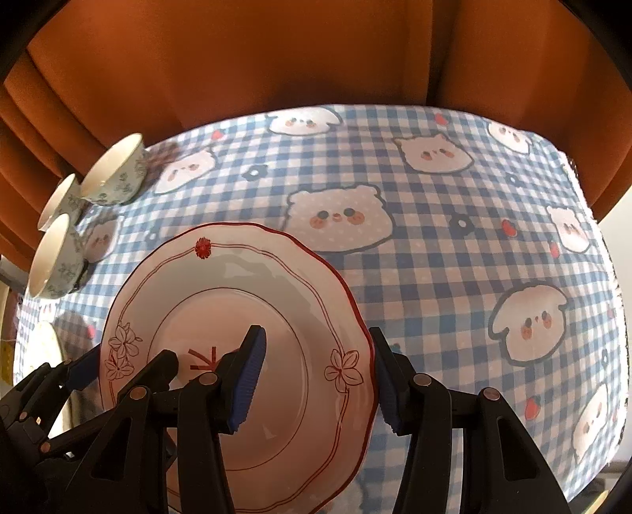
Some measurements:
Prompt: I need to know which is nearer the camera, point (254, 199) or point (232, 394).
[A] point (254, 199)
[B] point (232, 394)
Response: B

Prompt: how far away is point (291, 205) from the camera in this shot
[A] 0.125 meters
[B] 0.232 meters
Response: B

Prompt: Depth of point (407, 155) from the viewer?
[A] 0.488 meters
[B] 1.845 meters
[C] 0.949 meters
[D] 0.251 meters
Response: D

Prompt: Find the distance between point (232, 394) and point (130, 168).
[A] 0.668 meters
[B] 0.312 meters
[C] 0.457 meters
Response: B

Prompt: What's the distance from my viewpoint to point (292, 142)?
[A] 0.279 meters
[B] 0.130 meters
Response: A

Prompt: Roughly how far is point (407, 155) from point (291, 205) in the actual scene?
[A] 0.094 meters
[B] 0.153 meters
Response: B

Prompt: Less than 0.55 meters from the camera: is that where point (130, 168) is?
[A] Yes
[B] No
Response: A

